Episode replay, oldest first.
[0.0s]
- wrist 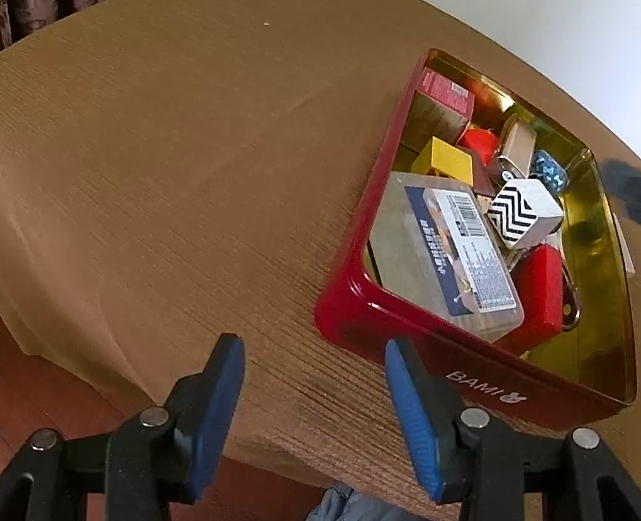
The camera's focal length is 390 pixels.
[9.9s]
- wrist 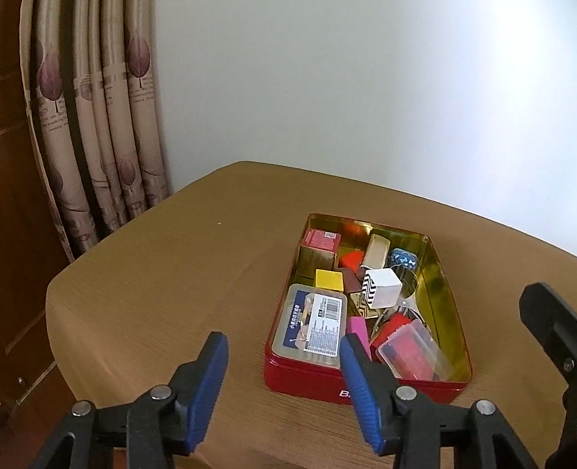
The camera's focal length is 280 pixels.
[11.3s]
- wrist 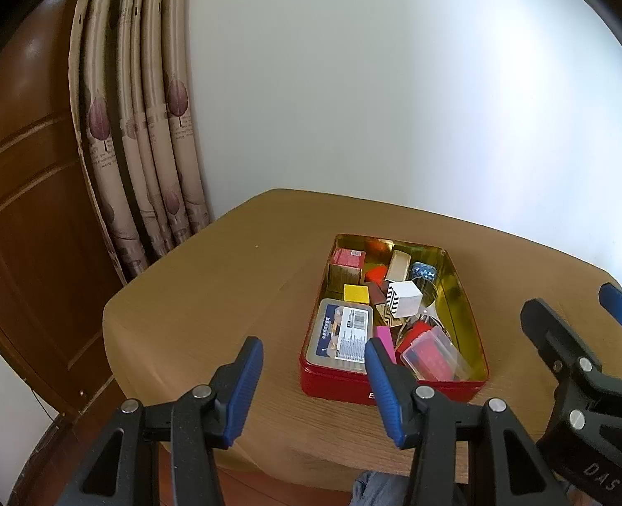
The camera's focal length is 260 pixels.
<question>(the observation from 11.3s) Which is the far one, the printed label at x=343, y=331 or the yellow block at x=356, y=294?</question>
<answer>The yellow block.</answer>
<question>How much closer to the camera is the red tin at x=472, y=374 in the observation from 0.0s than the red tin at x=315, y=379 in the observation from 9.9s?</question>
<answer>3.8 cm.</answer>
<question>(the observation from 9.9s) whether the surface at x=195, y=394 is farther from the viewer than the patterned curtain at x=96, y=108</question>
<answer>Nope.</answer>
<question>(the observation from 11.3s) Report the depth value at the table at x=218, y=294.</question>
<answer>35.6 cm.</answer>
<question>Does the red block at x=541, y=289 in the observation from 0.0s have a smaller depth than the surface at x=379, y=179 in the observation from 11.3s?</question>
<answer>Yep.</answer>
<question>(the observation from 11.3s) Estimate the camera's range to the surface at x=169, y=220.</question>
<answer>79.9 cm.</answer>
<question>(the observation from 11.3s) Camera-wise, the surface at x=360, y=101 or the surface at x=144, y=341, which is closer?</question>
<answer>The surface at x=144, y=341.</answer>
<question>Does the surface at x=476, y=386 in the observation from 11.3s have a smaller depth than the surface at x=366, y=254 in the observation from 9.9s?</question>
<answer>Yep.</answer>
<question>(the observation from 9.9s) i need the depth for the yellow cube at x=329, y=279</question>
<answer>30.2 cm.</answer>
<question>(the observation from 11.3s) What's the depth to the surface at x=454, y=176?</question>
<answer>54.8 cm.</answer>
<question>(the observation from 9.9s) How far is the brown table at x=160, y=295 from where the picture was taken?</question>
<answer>31.5 cm.</answer>
